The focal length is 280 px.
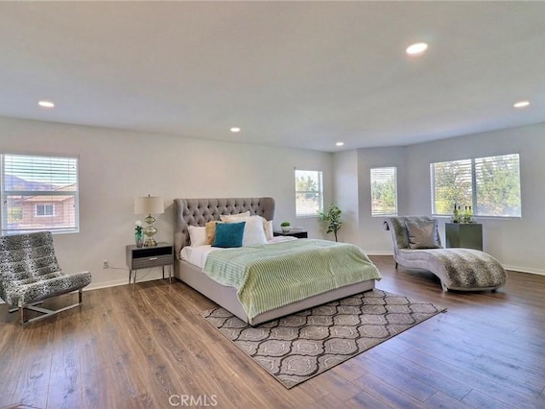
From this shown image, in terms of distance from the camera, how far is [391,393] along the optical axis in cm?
193

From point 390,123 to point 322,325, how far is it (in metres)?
3.27

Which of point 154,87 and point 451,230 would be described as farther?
point 451,230

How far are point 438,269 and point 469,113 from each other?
7.43 ft

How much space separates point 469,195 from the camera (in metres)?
5.62

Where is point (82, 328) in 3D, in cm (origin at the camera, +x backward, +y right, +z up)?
(-284, -201, -131)

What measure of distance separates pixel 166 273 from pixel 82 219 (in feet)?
5.18

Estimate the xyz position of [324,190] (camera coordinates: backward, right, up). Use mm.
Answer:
(-7102, 1306, 352)

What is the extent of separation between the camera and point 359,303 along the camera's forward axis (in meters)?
3.56

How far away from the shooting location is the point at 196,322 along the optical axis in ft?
9.99

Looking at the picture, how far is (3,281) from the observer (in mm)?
3014

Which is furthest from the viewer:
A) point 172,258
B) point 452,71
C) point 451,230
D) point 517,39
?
point 451,230

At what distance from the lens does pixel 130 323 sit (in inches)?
118

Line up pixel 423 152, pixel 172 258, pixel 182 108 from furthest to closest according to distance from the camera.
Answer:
pixel 423 152 > pixel 172 258 > pixel 182 108

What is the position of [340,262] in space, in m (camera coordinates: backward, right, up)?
(-3.72, 0.89, -0.77)

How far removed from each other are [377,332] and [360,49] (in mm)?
2568

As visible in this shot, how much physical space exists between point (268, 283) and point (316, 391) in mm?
1207

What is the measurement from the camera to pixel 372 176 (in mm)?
6662

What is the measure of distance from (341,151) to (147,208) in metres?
4.76

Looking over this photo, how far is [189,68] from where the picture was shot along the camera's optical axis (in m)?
2.42

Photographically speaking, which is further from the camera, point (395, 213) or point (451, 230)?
point (395, 213)

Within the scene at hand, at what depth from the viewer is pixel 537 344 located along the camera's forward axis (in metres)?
2.56

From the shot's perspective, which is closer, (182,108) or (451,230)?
(182,108)
